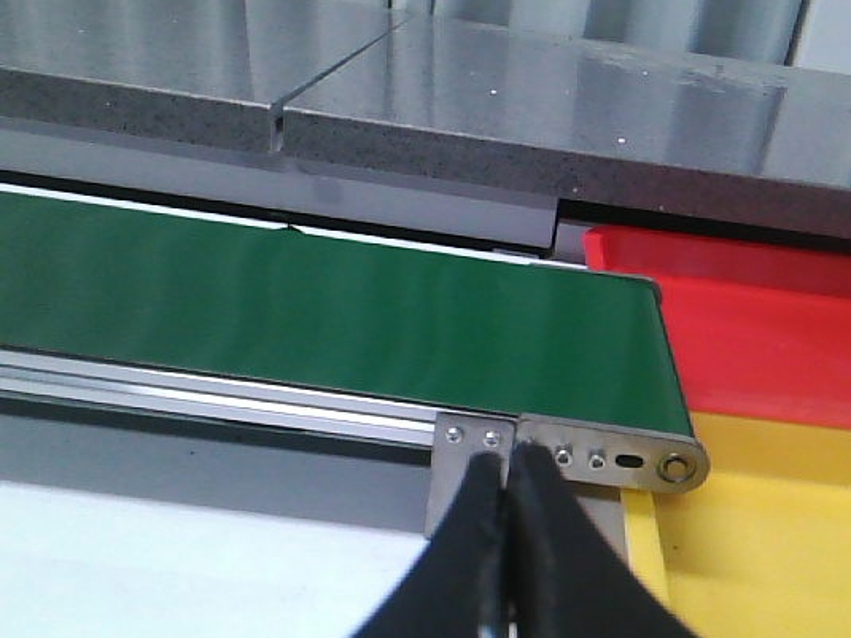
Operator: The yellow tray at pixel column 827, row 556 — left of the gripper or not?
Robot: Nope
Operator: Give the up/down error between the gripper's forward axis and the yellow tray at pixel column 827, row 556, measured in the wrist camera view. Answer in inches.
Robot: Down: 6.7 inches
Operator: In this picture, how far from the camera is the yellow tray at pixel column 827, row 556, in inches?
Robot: 14.4 inches
